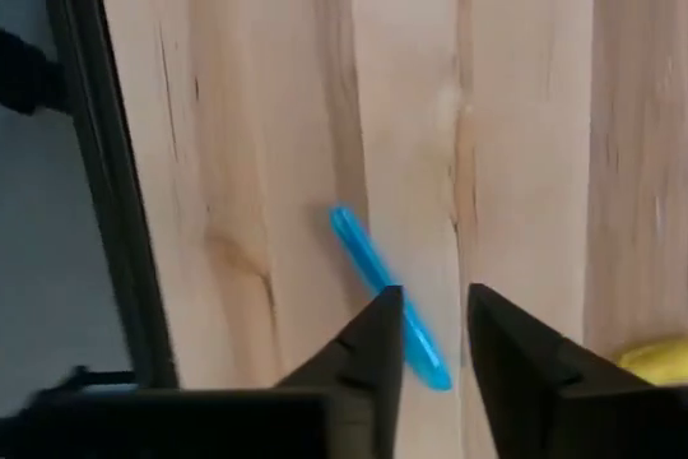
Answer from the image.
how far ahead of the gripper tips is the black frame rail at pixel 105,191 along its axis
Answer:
Around 71 millimetres to go.
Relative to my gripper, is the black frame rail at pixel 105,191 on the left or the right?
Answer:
Left for the black frame rail at pixel 105,191.
